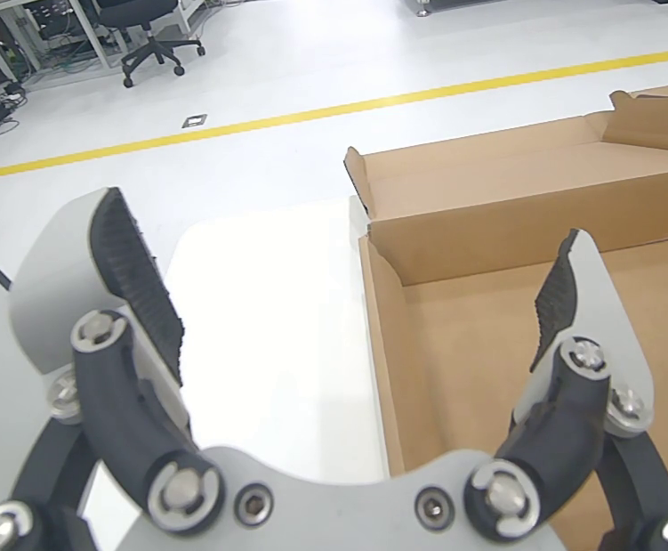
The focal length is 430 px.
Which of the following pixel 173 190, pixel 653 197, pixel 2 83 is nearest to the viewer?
pixel 653 197

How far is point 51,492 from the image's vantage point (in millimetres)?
75

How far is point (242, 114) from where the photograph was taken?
215.4cm

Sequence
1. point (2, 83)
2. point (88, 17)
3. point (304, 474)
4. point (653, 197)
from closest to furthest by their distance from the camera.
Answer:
point (304, 474)
point (653, 197)
point (88, 17)
point (2, 83)

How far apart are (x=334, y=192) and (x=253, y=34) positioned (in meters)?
2.10

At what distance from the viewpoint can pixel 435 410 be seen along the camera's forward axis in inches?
11.89

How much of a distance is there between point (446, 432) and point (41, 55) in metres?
4.54

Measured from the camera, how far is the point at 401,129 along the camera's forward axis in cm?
180.0

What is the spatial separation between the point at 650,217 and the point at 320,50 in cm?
262.3

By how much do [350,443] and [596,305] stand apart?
0.811 feet

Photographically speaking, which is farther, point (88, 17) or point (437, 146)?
point (88, 17)

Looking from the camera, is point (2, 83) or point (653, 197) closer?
point (653, 197)

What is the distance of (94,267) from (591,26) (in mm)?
2876

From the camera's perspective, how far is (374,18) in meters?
2.75

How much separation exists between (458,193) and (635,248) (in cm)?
15.9

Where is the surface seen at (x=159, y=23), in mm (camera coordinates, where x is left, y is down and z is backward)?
(1323, -1878, -2937)

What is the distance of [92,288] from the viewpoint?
8.9cm

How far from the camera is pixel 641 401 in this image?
8.2cm

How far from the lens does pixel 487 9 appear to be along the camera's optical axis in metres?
2.50

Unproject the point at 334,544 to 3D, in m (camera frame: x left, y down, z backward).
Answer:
(0.000, 0.035, -0.060)

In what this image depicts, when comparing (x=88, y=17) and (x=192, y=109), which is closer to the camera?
(x=192, y=109)

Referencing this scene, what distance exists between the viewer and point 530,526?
0.201 feet

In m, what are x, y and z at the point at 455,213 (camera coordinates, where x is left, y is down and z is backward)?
(-0.100, -0.051, -0.345)
